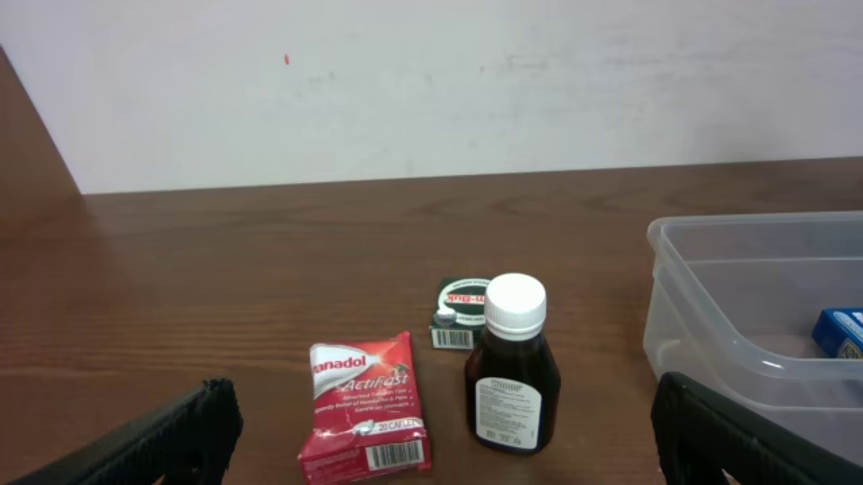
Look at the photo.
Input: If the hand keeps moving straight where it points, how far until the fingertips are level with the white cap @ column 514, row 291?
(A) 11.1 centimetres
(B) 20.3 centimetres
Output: A
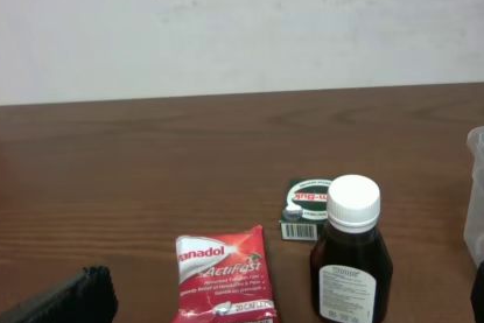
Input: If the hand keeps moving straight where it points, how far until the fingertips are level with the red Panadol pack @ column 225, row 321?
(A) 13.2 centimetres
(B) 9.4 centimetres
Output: B
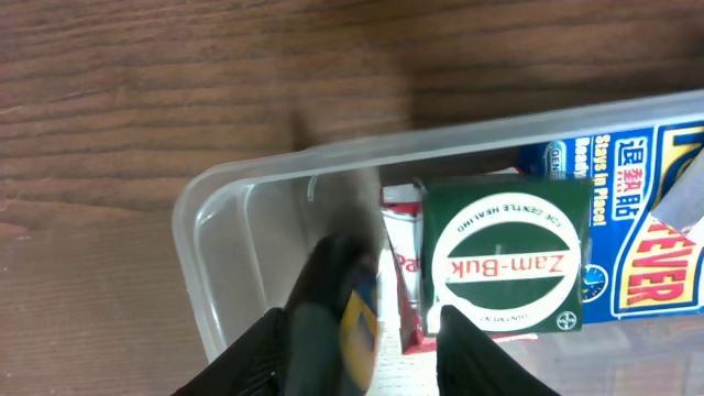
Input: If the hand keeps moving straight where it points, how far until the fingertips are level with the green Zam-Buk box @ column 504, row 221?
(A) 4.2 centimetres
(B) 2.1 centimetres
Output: A
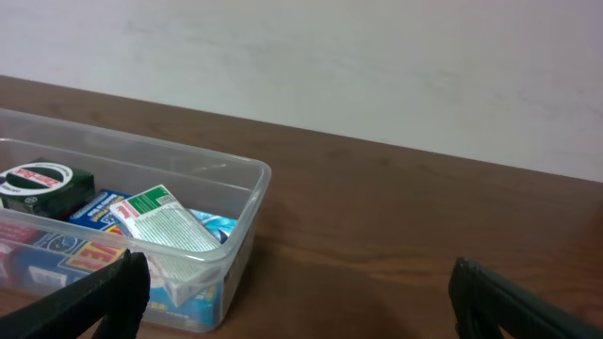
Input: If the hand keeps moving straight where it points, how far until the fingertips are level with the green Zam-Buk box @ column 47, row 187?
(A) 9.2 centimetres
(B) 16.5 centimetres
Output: B
